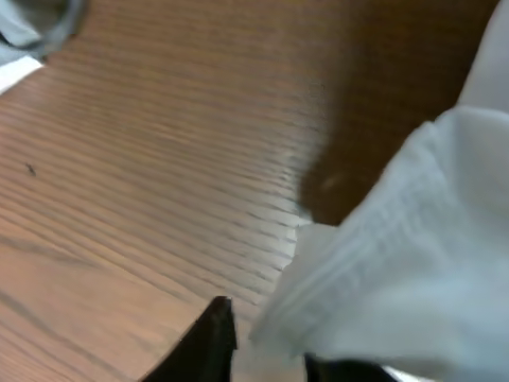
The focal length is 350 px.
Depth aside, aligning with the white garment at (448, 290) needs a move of 0.052 m right and 0.004 m up.
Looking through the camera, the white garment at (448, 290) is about 0.097 m away.
